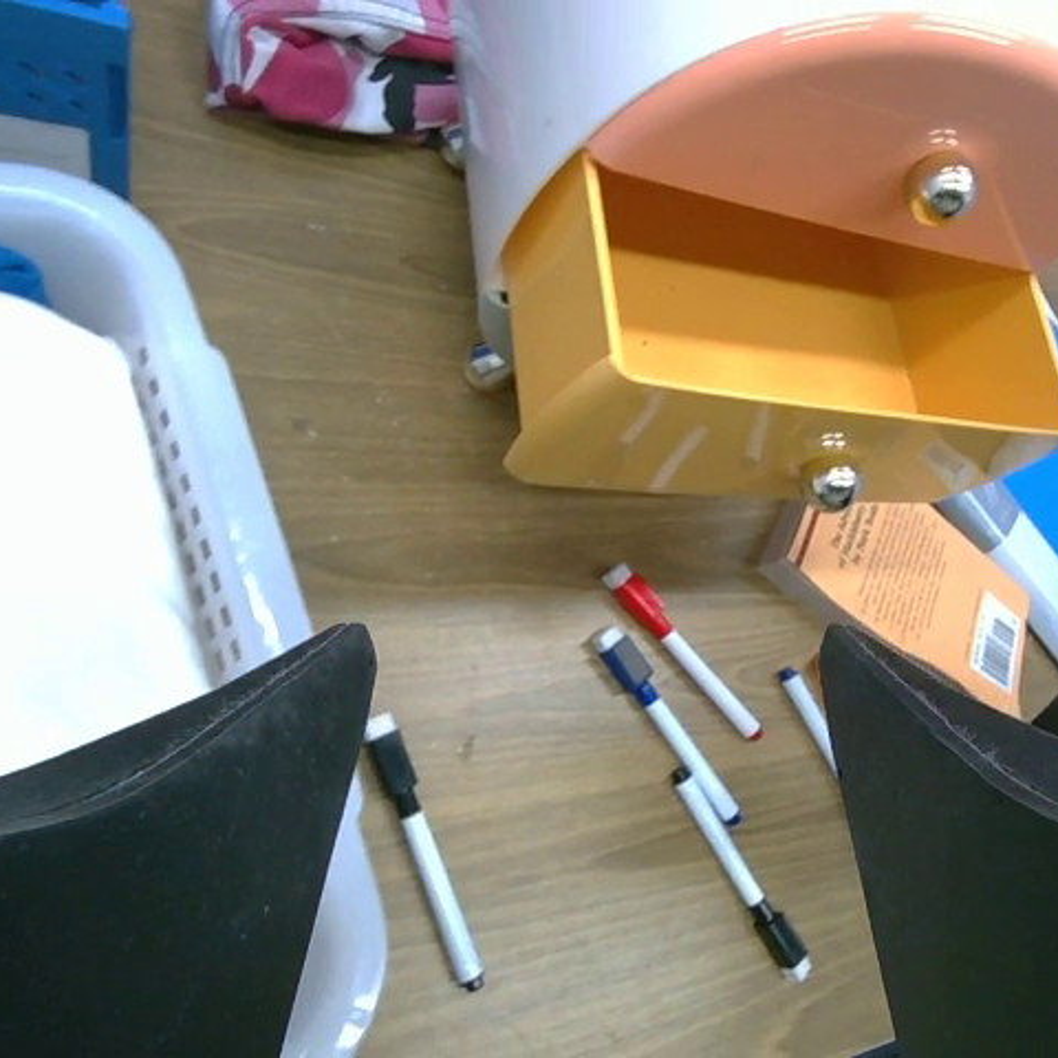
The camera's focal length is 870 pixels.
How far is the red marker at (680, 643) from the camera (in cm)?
43.5
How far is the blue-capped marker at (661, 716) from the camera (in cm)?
41.3
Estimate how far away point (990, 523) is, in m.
0.552
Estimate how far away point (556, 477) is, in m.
0.301
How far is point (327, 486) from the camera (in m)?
0.366
